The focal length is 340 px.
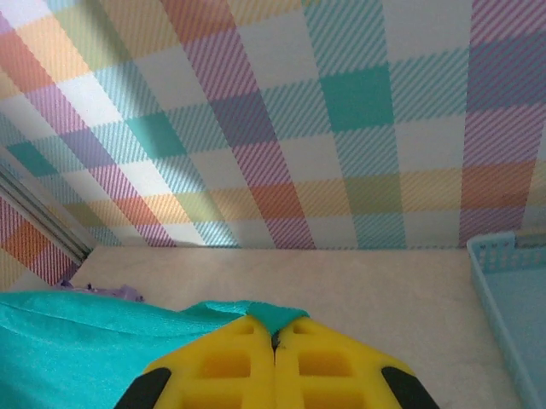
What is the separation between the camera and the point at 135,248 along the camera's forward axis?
2.871 ft

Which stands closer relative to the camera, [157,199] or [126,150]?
[126,150]

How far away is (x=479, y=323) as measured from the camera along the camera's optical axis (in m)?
0.48

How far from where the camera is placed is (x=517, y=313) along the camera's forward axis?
1.540 ft

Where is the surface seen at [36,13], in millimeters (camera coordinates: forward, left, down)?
(482, 337, -279)

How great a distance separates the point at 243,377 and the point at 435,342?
506mm

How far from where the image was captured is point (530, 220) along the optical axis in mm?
524

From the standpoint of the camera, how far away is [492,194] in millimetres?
508

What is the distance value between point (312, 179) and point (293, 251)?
187 millimetres

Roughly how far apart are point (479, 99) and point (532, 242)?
224 millimetres

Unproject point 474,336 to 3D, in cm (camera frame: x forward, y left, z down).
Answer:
(47.1, -29.2, 18.7)

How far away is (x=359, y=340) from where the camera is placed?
0.52m

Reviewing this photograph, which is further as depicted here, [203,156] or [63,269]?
[63,269]

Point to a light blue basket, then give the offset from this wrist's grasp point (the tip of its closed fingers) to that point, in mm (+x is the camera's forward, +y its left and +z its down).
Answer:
(511, 297), offset (393, -353, 100)

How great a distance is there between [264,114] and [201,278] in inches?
15.40

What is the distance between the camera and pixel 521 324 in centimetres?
45.7

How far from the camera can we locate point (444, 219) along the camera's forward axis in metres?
0.56

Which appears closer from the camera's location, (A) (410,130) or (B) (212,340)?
(B) (212,340)
